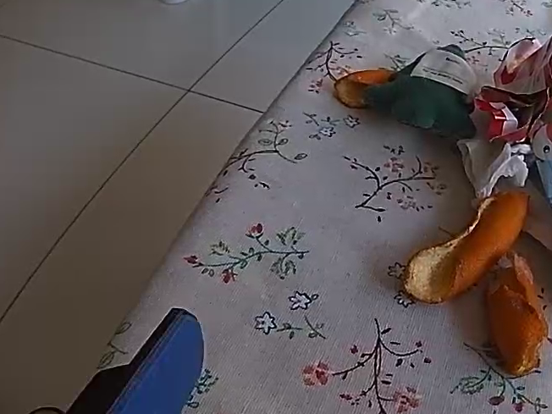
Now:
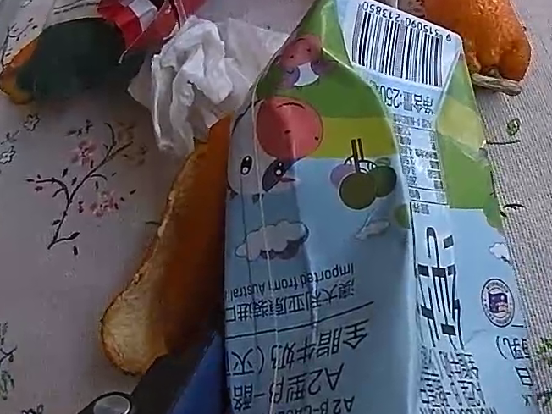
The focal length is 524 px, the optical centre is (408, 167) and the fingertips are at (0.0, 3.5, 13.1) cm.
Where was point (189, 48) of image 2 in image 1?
[528, 152]
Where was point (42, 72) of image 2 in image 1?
[413, 104]
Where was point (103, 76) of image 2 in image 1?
[442, 130]
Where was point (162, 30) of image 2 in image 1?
[517, 136]
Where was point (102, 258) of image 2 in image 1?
[398, 233]
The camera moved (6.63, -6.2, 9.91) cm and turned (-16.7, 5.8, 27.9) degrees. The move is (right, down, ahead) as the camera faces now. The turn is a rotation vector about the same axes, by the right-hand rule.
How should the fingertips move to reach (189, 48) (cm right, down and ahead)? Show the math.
Match in image 1: (528, 152)
Lens distortion: too large to triangulate
Depth by eye ≈ 14.1 cm
Right of the camera ≈ -6.4 cm
Down from the camera ≈ -3.5 cm
From the fingertips = (right, down, depth) - fingertips = (-6.4, -3.5, 14.1) - (0.0, 3.5, 13.1) = (-6.4, -7.0, 1.0) cm
Between the fingers? no
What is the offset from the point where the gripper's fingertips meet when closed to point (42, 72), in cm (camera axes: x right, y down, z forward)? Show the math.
Match in image 1: (413, 104)
Lens distortion: too large to triangulate
Depth by eye ≈ 15.4 cm
Right of the camera ≈ -13.3 cm
Down from the camera ≈ -3.5 cm
From the fingertips = (right, down, depth) - fingertips = (-13.3, -3.5, 15.4) - (0.0, 3.5, 13.1) = (-13.3, -7.0, 2.3) cm
Between the fingers? no
